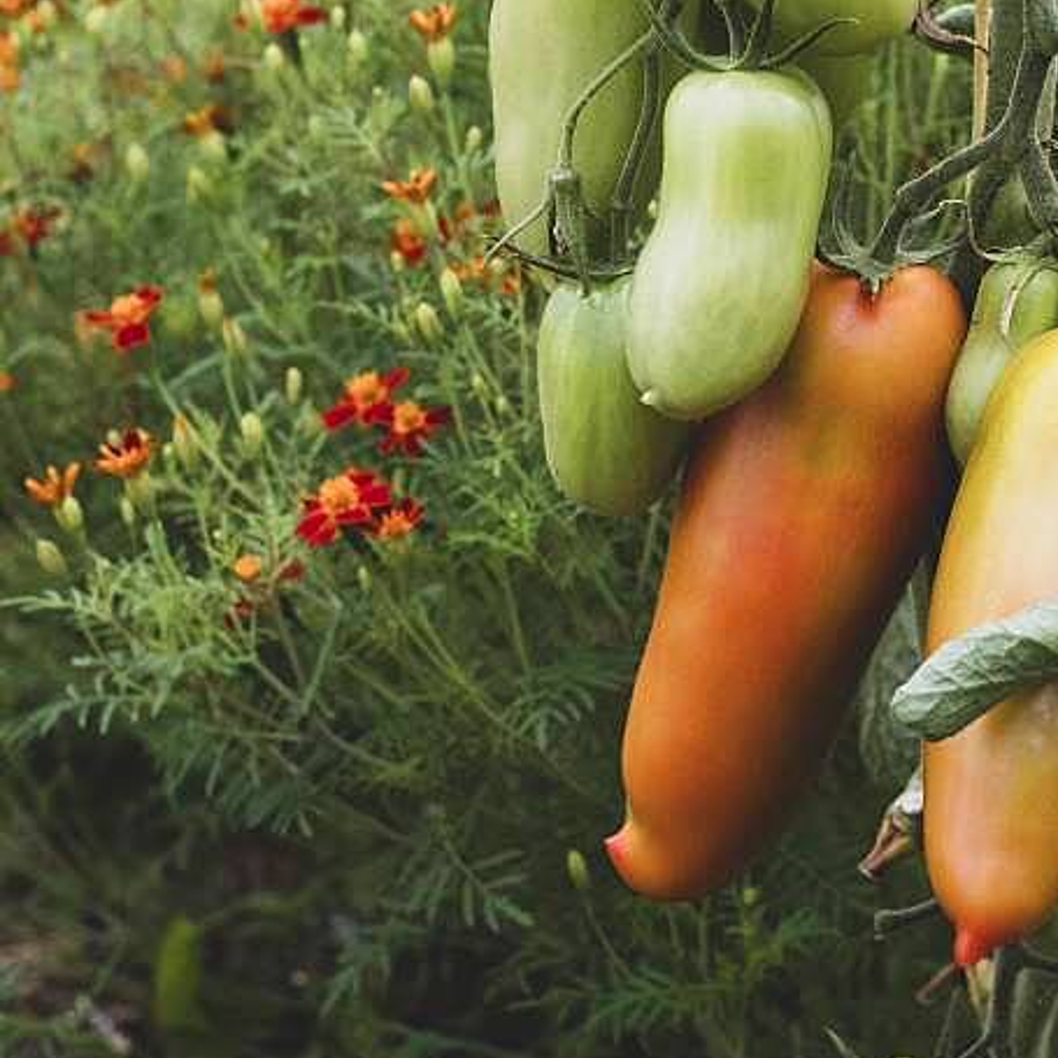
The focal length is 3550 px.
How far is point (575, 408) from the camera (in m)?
0.558
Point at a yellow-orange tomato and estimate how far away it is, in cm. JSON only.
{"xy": [1031, 542], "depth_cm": 52.7}
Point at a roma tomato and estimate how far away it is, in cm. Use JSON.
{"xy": [784, 575], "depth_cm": 55.3}
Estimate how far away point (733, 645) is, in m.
0.554
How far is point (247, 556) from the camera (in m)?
0.786
